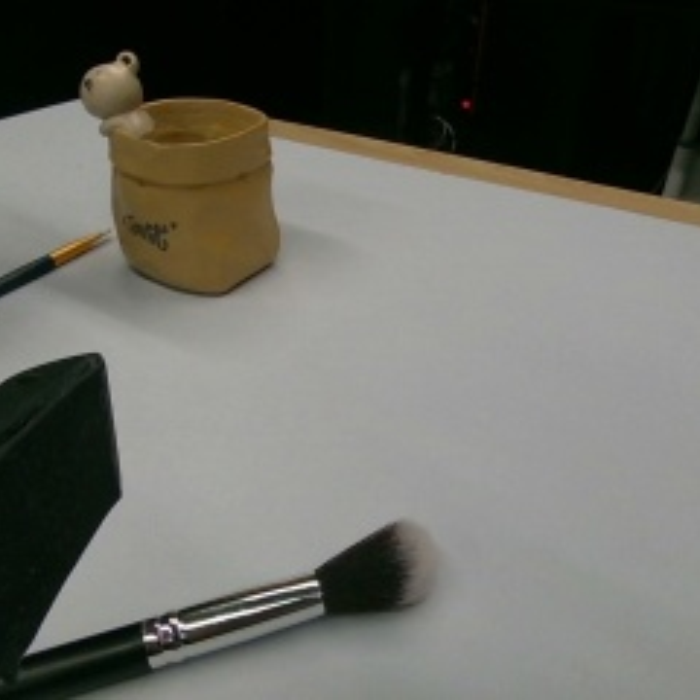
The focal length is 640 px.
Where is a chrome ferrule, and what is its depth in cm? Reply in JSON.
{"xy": [252, 613], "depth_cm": 16.2}
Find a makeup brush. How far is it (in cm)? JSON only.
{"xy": [374, 578], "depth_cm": 16.8}
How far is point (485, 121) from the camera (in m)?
1.931
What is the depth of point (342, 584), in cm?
16.7
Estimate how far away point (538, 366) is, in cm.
26.9
